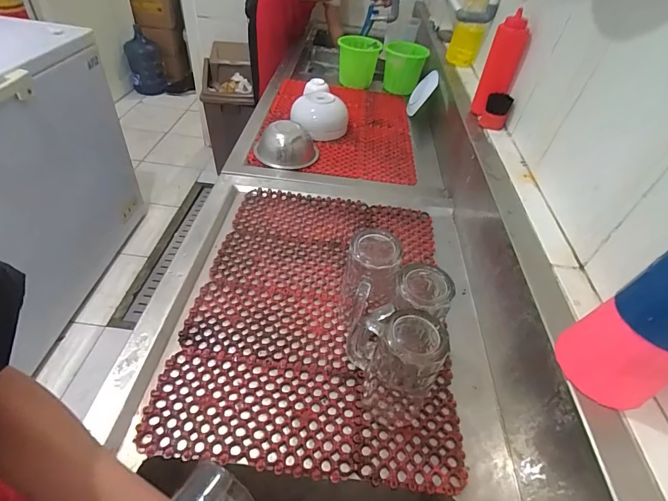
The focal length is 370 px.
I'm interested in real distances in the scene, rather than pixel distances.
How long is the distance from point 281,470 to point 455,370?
302mm

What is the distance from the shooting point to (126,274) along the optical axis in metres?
1.877

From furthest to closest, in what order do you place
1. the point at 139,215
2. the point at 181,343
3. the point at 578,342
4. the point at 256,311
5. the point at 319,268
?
1. the point at 139,215
2. the point at 319,268
3. the point at 256,311
4. the point at 181,343
5. the point at 578,342

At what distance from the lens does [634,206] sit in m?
0.462

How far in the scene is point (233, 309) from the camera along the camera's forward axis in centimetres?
62.4

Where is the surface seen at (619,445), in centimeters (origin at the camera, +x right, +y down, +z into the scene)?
(27.6, 18.8, 36.2)

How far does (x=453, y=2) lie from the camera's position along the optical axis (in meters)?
1.368

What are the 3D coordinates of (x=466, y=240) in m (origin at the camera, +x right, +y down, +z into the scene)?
(0.270, -0.021, 0.762)

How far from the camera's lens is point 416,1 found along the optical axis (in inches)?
65.40

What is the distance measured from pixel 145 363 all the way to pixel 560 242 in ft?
2.158

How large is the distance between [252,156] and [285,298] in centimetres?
49.8

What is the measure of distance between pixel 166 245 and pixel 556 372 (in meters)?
1.995

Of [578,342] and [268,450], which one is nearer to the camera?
[578,342]

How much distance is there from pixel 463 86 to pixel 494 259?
644mm

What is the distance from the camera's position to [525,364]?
0.491 m

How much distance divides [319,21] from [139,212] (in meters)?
1.371

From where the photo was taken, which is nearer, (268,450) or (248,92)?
(268,450)

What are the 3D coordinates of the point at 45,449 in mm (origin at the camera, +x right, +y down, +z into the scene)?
(-212, 146, 268)

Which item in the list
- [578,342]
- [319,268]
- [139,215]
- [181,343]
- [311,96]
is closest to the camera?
[578,342]

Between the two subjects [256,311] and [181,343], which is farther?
[256,311]

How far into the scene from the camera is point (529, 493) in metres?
0.461

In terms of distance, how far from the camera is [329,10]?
1.716 m

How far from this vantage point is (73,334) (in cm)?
157.7
